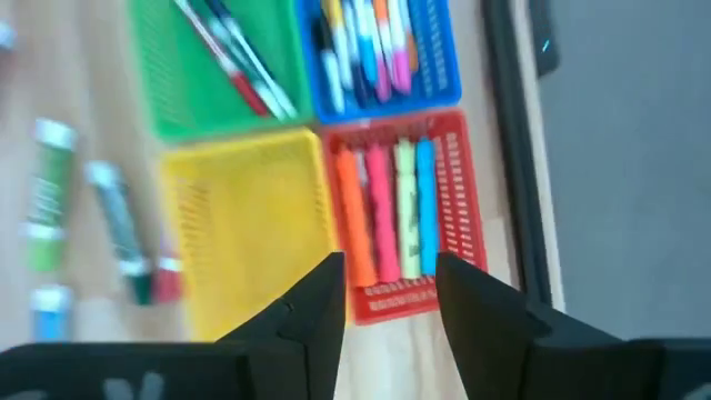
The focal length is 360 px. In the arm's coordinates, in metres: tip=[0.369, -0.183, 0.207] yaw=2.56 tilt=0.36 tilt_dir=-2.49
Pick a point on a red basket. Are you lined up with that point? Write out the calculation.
Red basket: pixel (383, 301)
Spot straight below the gripper: (340, 218)
Error right in the picture: about 0.034 m
Error up in the picture: about -0.066 m
Picture right, in the arm's axes = (cos(yaw), sin(yaw)) = (cos(2.56), sin(2.56)) = (-0.836, 0.549)
Picture up, in the arm's axes = (-sin(yaw), cos(yaw)) = (-0.549, -0.836)
Move = error right * picture right + error up * picture up = 0.034 * (-0.836, 0.549) + (-0.066) * (-0.549, -0.836) = (0.008, 0.074) m
Goal = tip + move = (0.369, -0.183) + (0.008, 0.074) = (0.377, -0.109) m
Length of the move = sqrt(0.008^2 + 0.074^2) = 0.074 m
Lined up (within 0.02 m)? 0.074 >= 0.02, so no
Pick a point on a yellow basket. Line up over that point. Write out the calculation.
Yellow basket: pixel (246, 190)
Spot straight below the gripper: (340, 218)
Error right in the picture: about -0.080 m
Error up in the picture: about 0.023 m
Picture right, in the arm's axes = (cos(yaw), sin(yaw)) = (cos(2.56), sin(2.56)) = (-0.836, 0.549)
Picture up, in the arm's axes = (-sin(yaw), cos(yaw)) = (-0.549, -0.836)
Move = error right * picture right + error up * picture up = -0.080 * (-0.836, 0.549) + 0.023 * (-0.549, -0.836) = (0.054, -0.063) m
Goal = tip + move = (0.369, -0.183) + (0.054, -0.063) = (0.423, -0.246) m
Length of the move = sqrt(0.054^2 + (-0.063)^2) = 0.083 m
Lined up before moving (within 0.02 m)? 0.083 >= 0.02, so no
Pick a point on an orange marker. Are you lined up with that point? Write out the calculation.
Orange marker: pixel (361, 268)
Spot straight below the gripper: (340, 218)
Error right in the picture: about 0.018 m
Error up in the picture: about -0.042 m
Picture right, in the arm's axes = (cos(yaw), sin(yaw)) = (cos(2.56), sin(2.56)) = (-0.836, 0.549)
Picture up, in the arm's axes = (-sin(yaw), cos(yaw)) = (-0.549, -0.836)
Move = error right * picture right + error up * picture up = 0.018 * (-0.836, 0.549) + (-0.042) * (-0.549, -0.836) = (0.008, 0.045) m
Goal = tip + move = (0.369, -0.183) + (0.008, 0.045) = (0.377, -0.138) m
Length of the move = sqrt(0.008^2 + 0.045^2) = 0.046 m
Lined up (within 0.02 m)? 0.046 >= 0.02, so no
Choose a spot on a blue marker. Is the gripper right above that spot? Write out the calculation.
Blue marker: pixel (426, 148)
Spot straight below the gripper: (340, 218)
Error right in the picture: about 0.073 m
Error up in the picture: about 0.060 m
Picture right, in the arm's axes = (cos(yaw), sin(yaw)) = (cos(2.56), sin(2.56)) = (-0.836, 0.549)
Picture up, in the arm's axes = (-sin(yaw), cos(yaw)) = (-0.549, -0.836)
Move = error right * picture right + error up * picture up = 0.073 * (-0.836, 0.549) + 0.060 * (-0.549, -0.836) = (-0.094, -0.010) m
Goal = tip + move = (0.369, -0.183) + (-0.094, -0.010) = (0.275, -0.193) m
Length of the move = sqrt((-0.094)^2 + (-0.010)^2) = 0.095 m
Lined up (within 0.02 m)? 0.095 >= 0.02, so no
